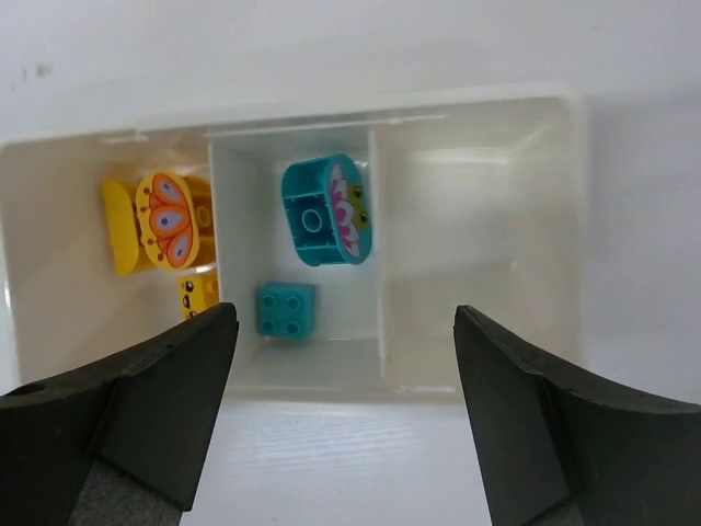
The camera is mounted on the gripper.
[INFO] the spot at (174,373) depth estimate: 10.2 cm
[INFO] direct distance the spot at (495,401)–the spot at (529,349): 1.5 cm
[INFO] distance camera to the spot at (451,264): 27.6 cm
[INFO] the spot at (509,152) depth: 26.1 cm
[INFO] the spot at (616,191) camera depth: 25.9 cm
